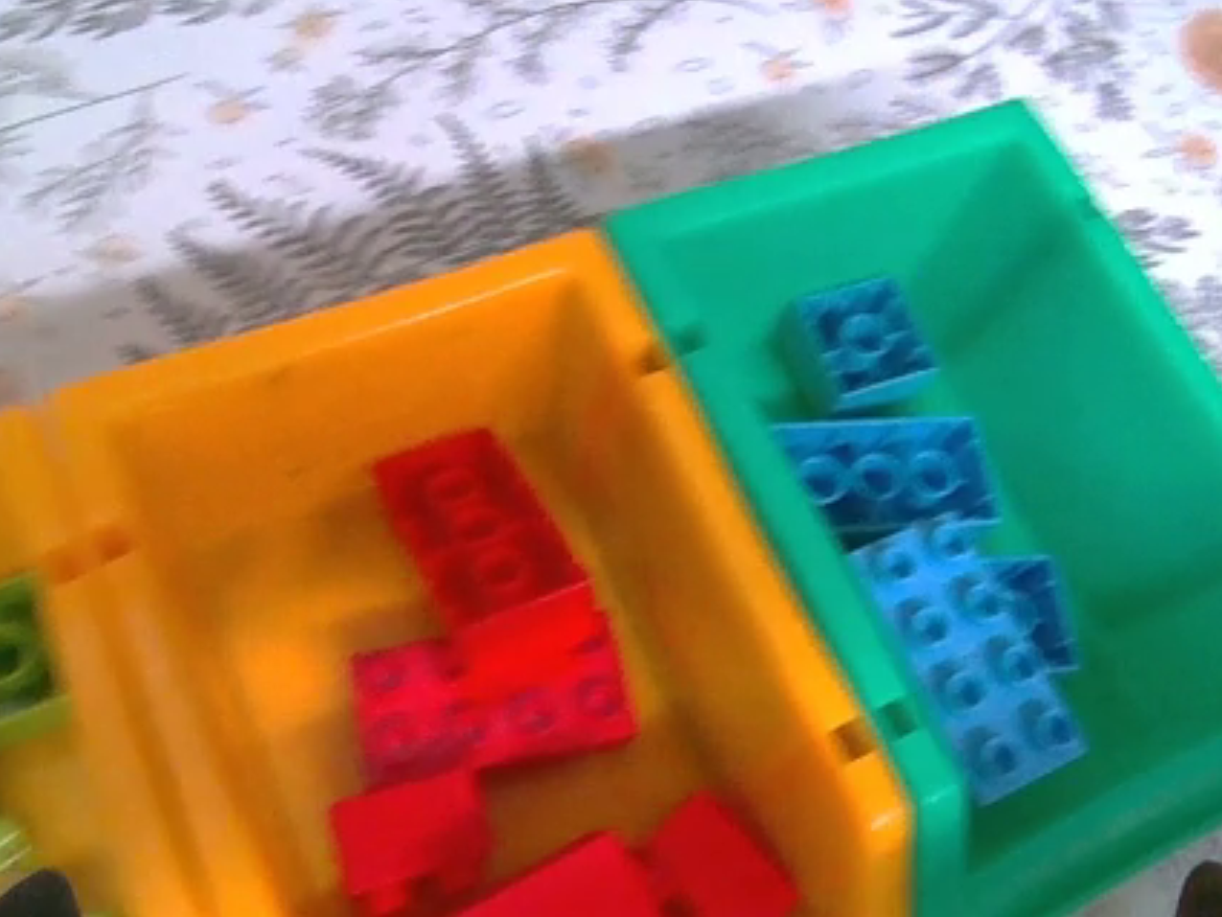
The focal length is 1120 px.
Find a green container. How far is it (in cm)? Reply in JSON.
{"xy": [1211, 587], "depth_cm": 27.1}
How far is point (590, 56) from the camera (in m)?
0.365
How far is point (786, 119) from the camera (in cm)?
36.8
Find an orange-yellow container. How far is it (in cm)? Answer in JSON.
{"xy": [245, 559], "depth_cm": 28.2}
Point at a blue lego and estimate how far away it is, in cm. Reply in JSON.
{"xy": [1007, 725], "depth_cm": 25.1}
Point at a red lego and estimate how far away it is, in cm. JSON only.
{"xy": [726, 895], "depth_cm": 24.1}
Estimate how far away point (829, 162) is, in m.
0.267
